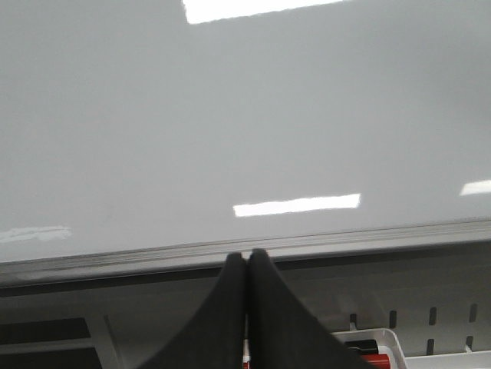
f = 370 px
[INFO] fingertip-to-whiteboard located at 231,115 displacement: left by 1 centimetre; up by 1 centimetre; forward by 23 centimetres
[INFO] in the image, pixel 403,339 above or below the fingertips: below
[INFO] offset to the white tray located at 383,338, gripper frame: right by 14 centimetres; down by 22 centimetres; forward by 20 centimetres
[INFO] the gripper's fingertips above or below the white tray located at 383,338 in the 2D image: above
